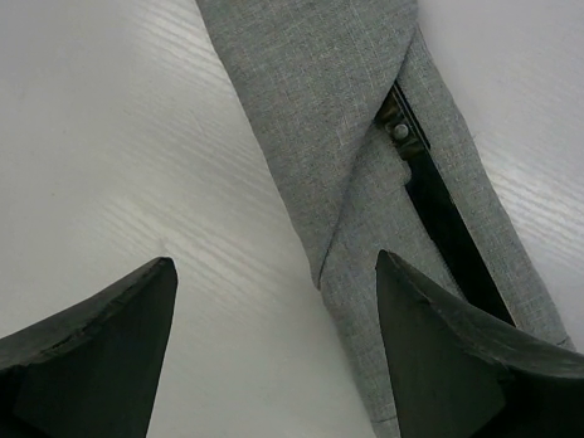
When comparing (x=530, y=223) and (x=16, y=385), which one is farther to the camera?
(x=530, y=223)

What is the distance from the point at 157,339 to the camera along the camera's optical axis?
0.430 ft

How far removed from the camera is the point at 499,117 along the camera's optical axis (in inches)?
8.96

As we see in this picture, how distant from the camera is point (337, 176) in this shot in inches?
8.38

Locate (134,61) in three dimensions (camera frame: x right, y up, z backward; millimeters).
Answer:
(-82, 83, -256)

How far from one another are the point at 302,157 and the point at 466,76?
0.086 metres

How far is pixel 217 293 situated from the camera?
0.259m

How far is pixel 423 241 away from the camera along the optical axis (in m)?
0.226

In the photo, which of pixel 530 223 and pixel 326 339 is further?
pixel 326 339

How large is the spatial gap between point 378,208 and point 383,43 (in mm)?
72

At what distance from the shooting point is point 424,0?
22.9 cm

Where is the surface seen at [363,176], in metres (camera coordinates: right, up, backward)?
(0.032, 0.019, -0.227)

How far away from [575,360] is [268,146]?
17.1cm

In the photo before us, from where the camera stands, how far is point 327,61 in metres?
0.214

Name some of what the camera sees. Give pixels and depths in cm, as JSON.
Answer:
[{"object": "dark utensil handle", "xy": [439, 218], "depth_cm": 21.8}, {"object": "case", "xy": [315, 49], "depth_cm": 21.6}]

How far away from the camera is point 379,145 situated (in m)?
0.224

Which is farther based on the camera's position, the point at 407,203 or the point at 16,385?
the point at 407,203

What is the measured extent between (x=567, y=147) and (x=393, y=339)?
0.152 meters
